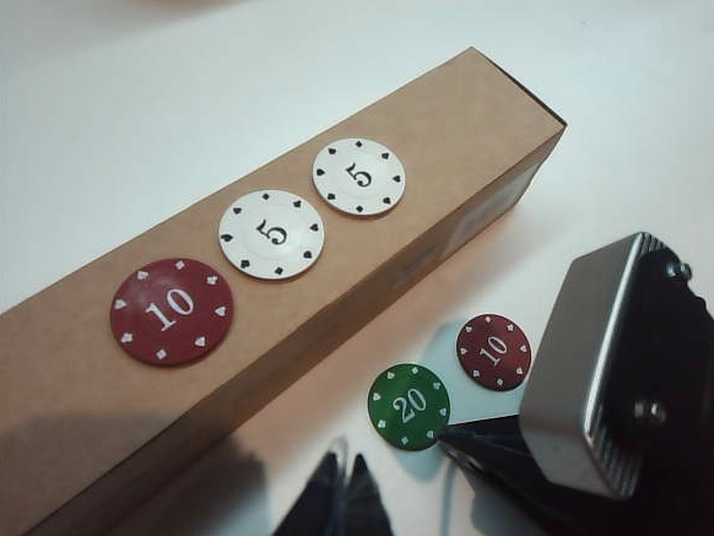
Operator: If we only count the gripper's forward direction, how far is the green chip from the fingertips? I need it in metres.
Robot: About 0.127 m
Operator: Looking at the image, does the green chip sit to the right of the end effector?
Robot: Yes
